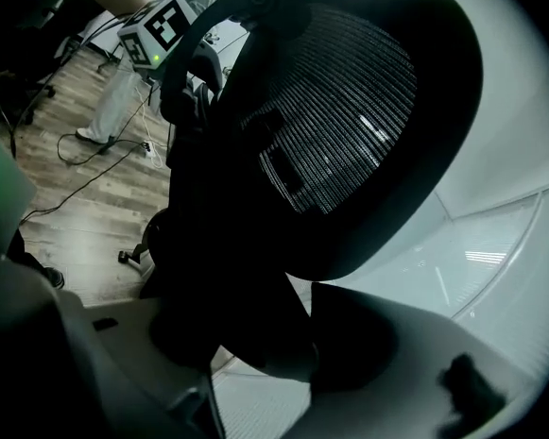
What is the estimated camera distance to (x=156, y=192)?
1052 mm

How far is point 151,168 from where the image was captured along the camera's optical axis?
3.583 feet

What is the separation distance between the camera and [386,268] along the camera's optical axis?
1316 mm

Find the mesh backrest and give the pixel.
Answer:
(335, 132)

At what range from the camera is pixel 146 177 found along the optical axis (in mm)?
1008

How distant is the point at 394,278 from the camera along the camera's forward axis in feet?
3.402

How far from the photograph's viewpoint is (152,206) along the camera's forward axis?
96.6 cm

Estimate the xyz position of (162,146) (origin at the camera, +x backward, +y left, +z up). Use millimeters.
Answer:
(-1322, 1349, 867)

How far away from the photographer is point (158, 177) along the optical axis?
3.715ft

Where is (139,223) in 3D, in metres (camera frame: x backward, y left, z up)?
(-0.806, 0.985, -0.037)

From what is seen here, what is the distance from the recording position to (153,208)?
968 mm
